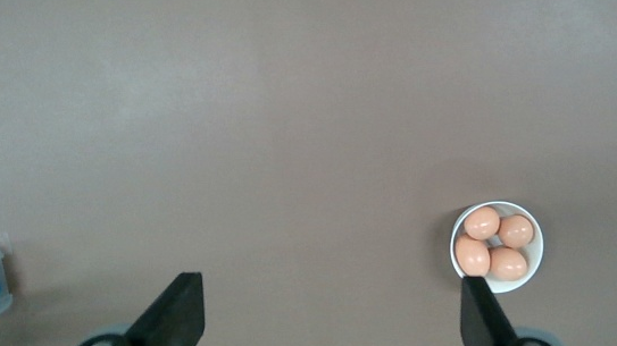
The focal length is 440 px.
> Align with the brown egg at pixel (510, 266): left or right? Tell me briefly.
My answer: right.
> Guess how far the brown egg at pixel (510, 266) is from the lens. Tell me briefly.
547 mm or so.
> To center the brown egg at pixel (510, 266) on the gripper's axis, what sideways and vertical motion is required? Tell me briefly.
Go 196 mm to the right and 160 mm down.
